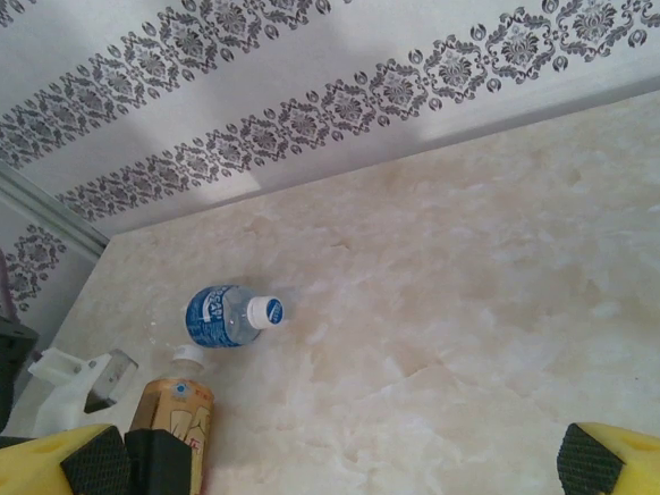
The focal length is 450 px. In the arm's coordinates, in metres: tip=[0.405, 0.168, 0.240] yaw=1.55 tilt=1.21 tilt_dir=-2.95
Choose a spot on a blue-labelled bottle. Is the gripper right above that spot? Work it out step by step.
Blue-labelled bottle: at (220, 316)
Spot straight below the gripper: below the image
Error right in the image ≈ -0.224 m
Error up in the image ≈ 0.213 m
Image right, in the arm's axes = (cos(yaw), sin(yaw)) = (cos(1.55), sin(1.55)) = (0.021, 1.000)
Image up, in the arm's axes = (-sin(yaw), cos(yaw)) = (-1.000, 0.021)
Move = error right × image right + error up × image up = -0.224 × (0.021, 1.000) + 0.213 × (-1.000, 0.021) = (-0.218, -0.220) m
New position = tip + move = (0.405, 0.168) + (-0.218, -0.220) = (0.187, -0.052) m
Distance to move = √((-0.218)² + (-0.220)²) = 0.310 m
Lined up (within 0.02 m)? 0.310 ≥ 0.02, so no
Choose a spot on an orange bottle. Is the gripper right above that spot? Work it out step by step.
Orange bottle: at (174, 413)
Spot straight below the gripper: below the image
Error right in the image ≈ -0.262 m
Error up in the image ≈ 0.126 m
Image right, in the arm's axes = (cos(yaw), sin(yaw)) = (cos(1.55), sin(1.55)) = (0.021, 1.000)
Image up, in the arm's axes = (-sin(yaw), cos(yaw)) = (-1.000, 0.021)
Move = error right × image right + error up × image up = -0.262 × (0.021, 1.000) + 0.126 × (-1.000, 0.021) = (-0.132, -0.259) m
New position = tip + move = (0.405, 0.168) + (-0.132, -0.259) = (0.273, -0.091) m
Distance to move = √((-0.132)² + (-0.259)²) = 0.291 m
Lined up (within 0.02 m)? 0.291 ≥ 0.02, so no
